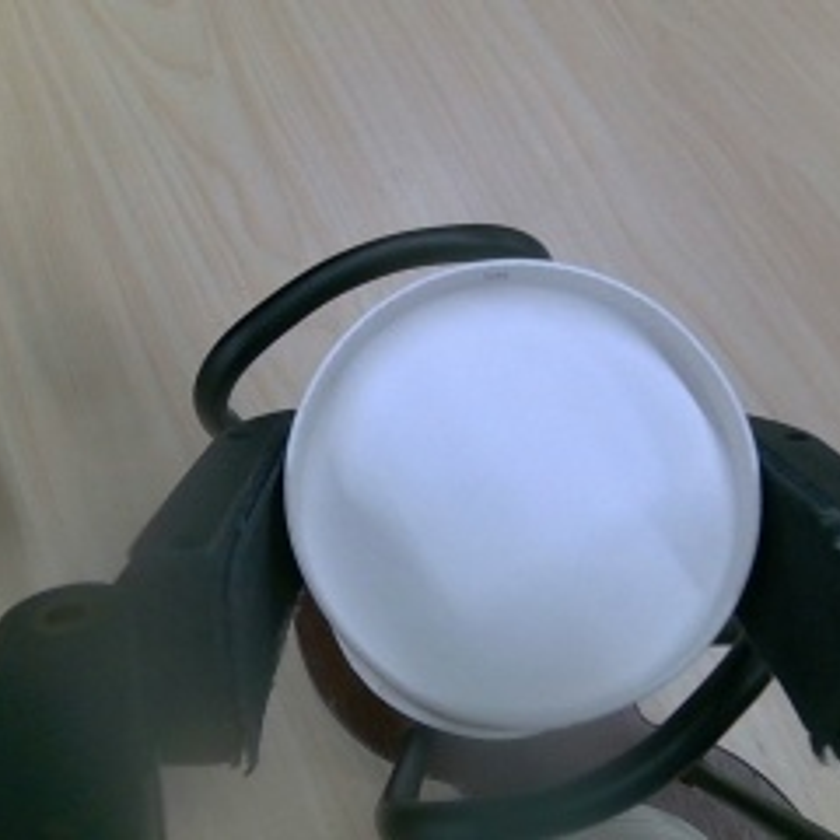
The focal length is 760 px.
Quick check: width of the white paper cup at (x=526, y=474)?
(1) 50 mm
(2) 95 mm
(1)
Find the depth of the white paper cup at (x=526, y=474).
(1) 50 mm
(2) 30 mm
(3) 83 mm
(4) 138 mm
(3)
